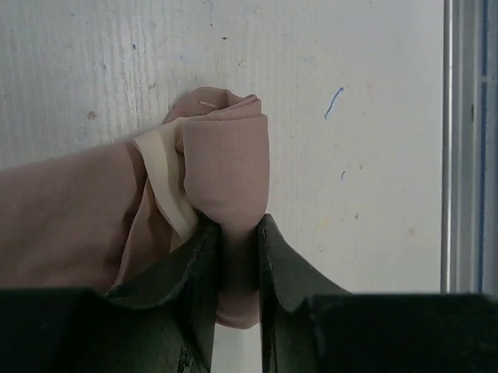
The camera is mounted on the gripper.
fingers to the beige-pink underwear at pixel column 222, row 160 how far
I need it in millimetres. 35 millimetres.
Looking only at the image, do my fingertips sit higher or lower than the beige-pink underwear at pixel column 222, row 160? Lower.
